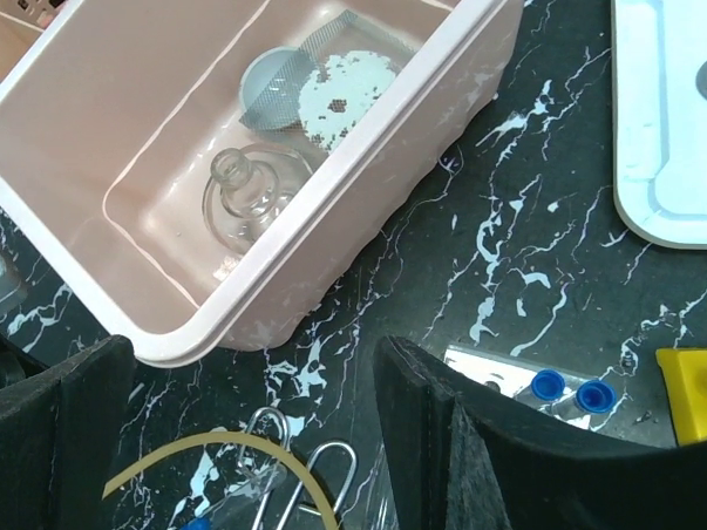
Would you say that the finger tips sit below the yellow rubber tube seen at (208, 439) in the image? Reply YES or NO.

NO.

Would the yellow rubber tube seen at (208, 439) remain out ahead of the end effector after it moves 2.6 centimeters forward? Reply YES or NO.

YES

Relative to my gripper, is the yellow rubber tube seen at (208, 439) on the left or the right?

I'd say left.

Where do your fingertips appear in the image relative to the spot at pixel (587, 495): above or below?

In the image, the fingertips are above the spot at pixel (587, 495).

